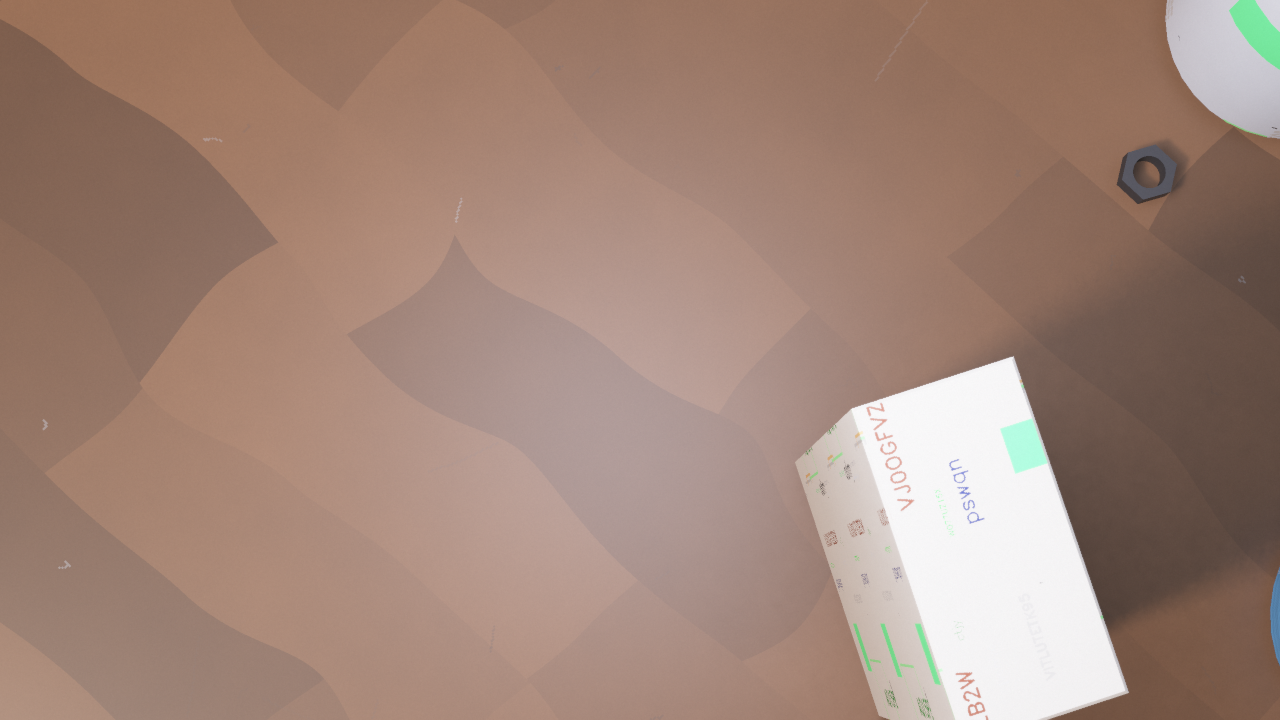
how much further is the nut at (1159, 162) than the spot at pixel (853, 521) from the cam
I need it in centimetres. Number only.
=> 11.9
So how far away from us is the box at (958, 555) in this picture in centimetres? Number only.
=> 55.7
Please determine how far apart the nut at (1159, 162) and the box at (958, 555) are. I need it in centimetres. Number only.
=> 24.3
What's the camera depth reading for the spot at pixel (766, 613) in centimetres? Number only.
=> 74.3
Find the real distance, not the image one, between the spot at pixel (1259, 255) and the spot at pixel (1049, 702). I need it in centimetres. Number only.
=> 25.6
What's the distance from my viewpoint to the spot at pixel (955, 708) in centimetres? Number only.
=> 55.3
